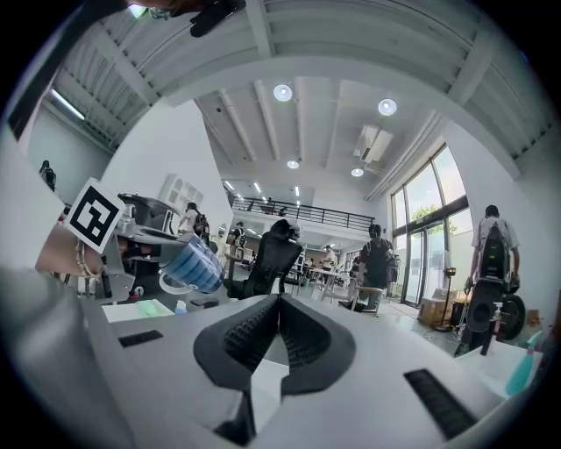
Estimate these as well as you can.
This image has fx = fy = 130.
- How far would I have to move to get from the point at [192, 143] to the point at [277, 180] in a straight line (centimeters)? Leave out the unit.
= 483.7
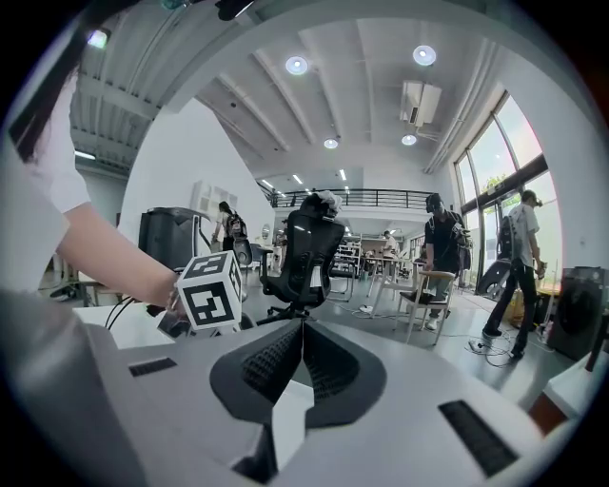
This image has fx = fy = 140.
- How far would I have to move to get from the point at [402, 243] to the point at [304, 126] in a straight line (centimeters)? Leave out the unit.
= 717.2
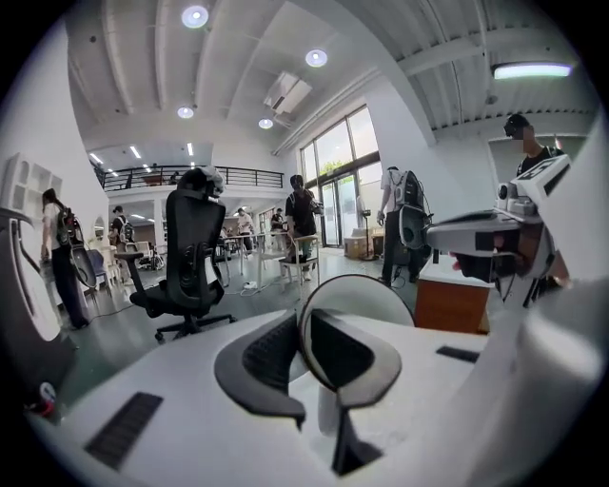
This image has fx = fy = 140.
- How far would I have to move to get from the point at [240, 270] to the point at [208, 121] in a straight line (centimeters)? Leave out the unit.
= 618.4
